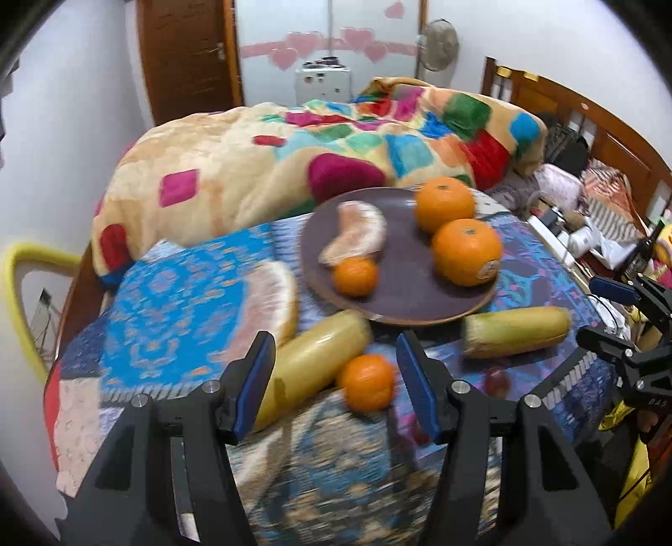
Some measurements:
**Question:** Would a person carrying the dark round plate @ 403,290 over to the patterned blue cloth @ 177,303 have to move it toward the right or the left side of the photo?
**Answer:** left

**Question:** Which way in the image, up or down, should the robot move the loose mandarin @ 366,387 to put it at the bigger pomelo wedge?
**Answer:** up

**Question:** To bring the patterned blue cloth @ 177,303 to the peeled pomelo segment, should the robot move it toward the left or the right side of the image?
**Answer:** right

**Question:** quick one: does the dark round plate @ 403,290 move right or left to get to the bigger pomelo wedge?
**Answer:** left

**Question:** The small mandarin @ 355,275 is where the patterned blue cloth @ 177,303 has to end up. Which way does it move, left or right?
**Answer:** right

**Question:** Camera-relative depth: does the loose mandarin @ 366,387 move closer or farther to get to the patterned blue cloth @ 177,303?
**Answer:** farther

